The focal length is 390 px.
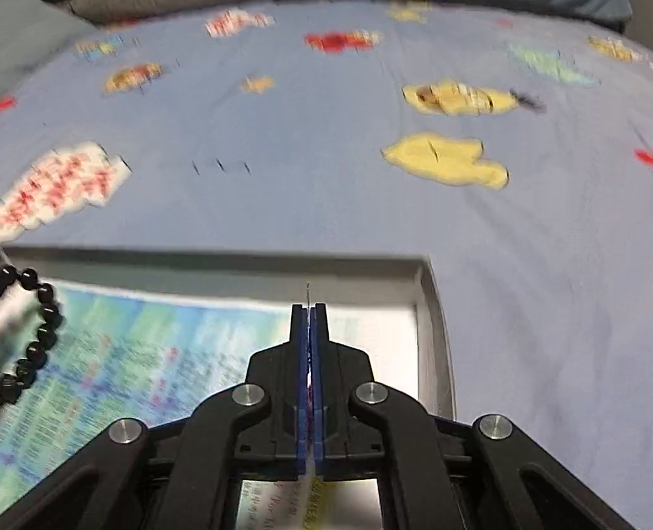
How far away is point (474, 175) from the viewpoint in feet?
0.90

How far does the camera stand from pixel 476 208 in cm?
24.9

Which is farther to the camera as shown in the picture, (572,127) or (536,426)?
(572,127)

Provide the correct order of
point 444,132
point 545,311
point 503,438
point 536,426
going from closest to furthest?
point 503,438
point 536,426
point 545,311
point 444,132

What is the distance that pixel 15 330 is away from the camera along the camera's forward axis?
0.654 ft

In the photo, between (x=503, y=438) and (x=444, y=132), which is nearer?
(x=503, y=438)

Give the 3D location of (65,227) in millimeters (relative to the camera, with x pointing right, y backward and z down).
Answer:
(-214, -269, -26)

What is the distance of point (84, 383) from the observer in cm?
17.6

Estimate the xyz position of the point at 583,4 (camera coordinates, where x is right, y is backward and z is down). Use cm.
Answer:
(68.5, -67.6, -64.2)

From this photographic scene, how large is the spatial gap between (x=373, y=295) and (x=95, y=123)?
1.398ft

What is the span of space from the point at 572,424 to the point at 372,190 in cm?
19.8

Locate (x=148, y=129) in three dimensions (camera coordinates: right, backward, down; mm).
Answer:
(-194, -378, -145)

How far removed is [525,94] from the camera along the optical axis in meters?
0.39

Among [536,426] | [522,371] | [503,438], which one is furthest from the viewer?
[522,371]

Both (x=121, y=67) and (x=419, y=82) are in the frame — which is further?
(x=121, y=67)

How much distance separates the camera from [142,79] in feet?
1.65

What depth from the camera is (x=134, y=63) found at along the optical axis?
0.57 m

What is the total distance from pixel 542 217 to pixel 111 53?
808 mm

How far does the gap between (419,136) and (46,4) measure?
120.1 cm

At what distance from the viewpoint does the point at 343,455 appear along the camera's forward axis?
6.9cm

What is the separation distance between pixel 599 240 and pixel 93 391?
12.60 inches

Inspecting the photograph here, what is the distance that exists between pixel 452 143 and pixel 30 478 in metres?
0.38

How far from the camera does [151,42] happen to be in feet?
2.13
